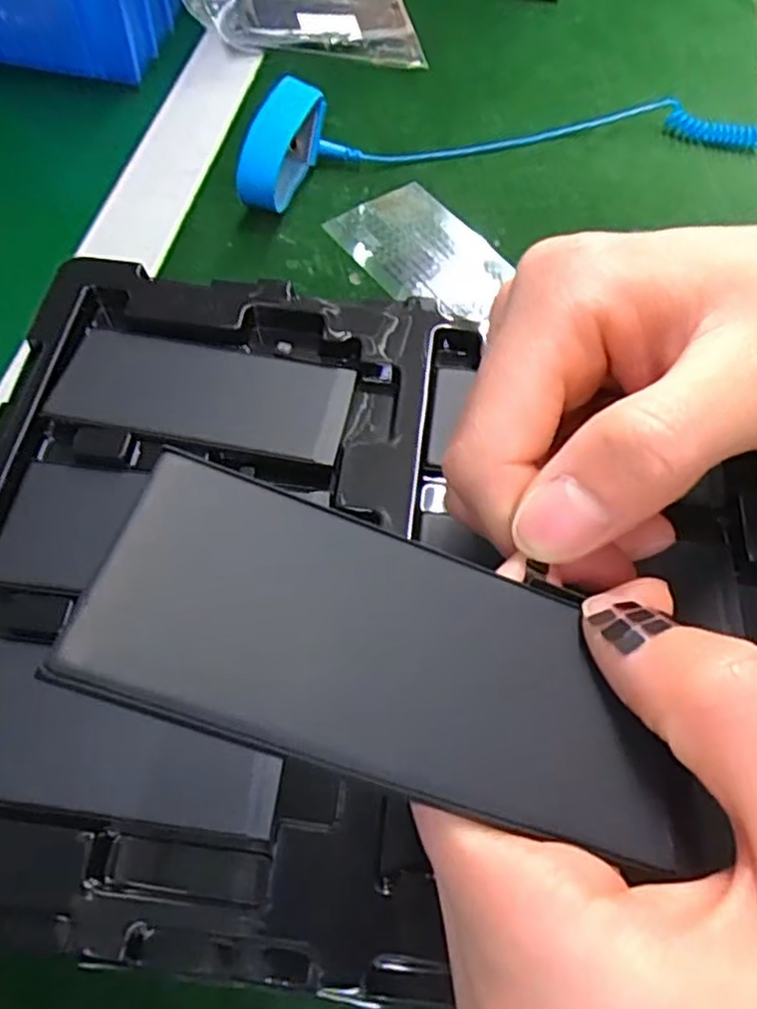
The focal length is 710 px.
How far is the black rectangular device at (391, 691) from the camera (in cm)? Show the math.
Edge pixels: (77, 604), (730, 830)
True size ≈ 11.1 cm
Size in pixels = sqrt((730 - 77)^2 + (830 - 604)^2) = 691 px
Distance = focal length * true size / size in pixels = 710 * 11.1 / 691 = 11.4 cm
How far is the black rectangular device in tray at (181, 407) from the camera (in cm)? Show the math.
Edge pixels: (62, 374), (346, 421)
True size ≈ 10.2 cm
Size in pixels = sqrt((346 - 62)^2 + (421 - 374)^2) = 288 px
Distance = focal length * true size / size in pixels = 710 * 10.2 / 288 = 25.1 cm
